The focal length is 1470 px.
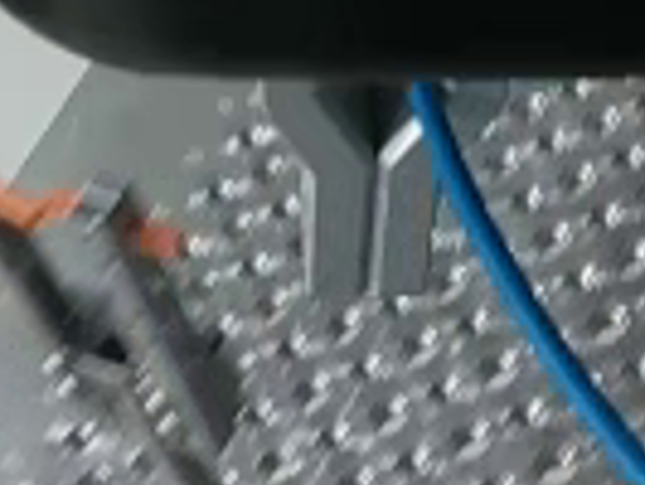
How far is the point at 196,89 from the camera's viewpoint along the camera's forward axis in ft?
1.38

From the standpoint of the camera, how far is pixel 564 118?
391mm

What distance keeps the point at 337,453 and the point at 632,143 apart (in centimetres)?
11.3

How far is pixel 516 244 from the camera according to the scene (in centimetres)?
37.0

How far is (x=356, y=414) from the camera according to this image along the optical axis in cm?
34.9

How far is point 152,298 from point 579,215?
197mm

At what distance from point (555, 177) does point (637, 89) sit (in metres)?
0.04

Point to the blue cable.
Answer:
[569, 375]

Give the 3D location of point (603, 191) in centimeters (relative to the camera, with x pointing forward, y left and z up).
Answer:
(37.4, -7.0, 1.3)

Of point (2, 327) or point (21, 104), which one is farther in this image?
point (21, 104)

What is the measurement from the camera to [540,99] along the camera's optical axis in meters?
0.40

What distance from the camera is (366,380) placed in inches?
13.96

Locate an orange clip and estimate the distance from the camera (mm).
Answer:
(46, 210), 190 mm

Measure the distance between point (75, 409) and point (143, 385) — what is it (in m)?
0.15

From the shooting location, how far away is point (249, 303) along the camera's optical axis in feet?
1.23

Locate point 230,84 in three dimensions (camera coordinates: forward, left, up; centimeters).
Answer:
(42.0, 2.6, 4.5)

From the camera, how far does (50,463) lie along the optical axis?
0.36 m

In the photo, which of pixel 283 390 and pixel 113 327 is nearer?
pixel 113 327
